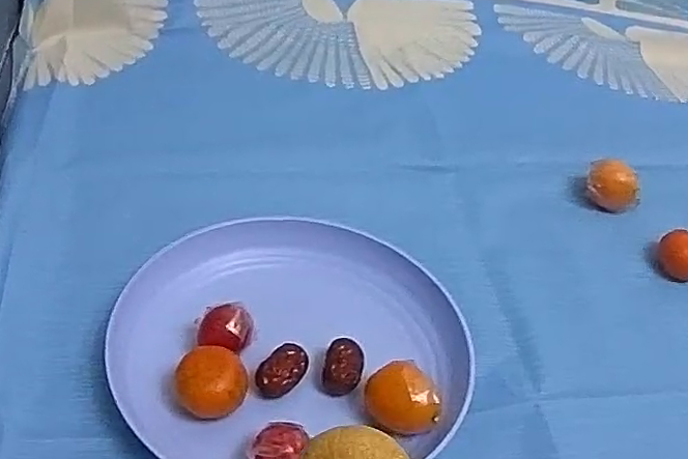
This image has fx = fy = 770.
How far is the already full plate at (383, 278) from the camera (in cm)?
43.0
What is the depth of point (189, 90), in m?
0.612
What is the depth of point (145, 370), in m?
0.404
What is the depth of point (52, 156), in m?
0.527
